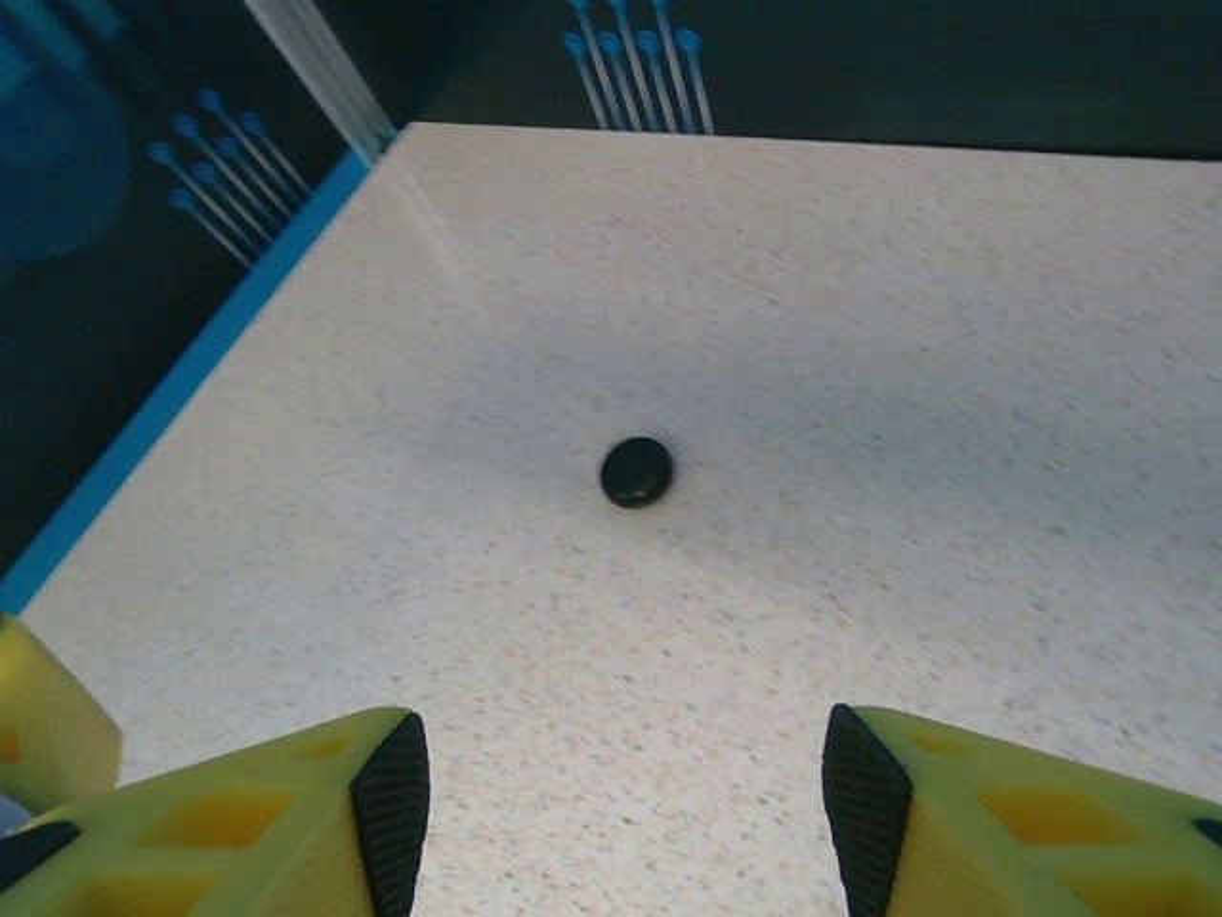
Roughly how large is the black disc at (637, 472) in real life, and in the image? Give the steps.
Physical size ~ 4.6 cm
Edge pixels: (602, 472), (673, 472)
Apparent size = 673 - 602 = 71 px
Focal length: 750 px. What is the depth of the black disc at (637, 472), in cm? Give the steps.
Distance = focal length * physical size / apparent size = 750 * 4.6 / 71 = 48.6 cm
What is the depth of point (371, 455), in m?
0.585
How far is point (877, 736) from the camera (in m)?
0.078
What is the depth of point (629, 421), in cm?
52.0
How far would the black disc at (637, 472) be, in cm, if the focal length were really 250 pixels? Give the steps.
Distance = focal length * physical size / apparent size = 250 * 4.6 / 71 = 16.2 cm
